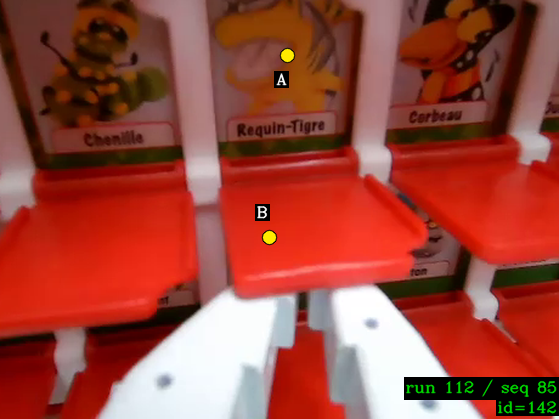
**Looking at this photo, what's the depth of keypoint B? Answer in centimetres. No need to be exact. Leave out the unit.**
6

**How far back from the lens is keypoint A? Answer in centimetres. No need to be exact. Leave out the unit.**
7

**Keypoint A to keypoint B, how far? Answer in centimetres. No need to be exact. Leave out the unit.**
3

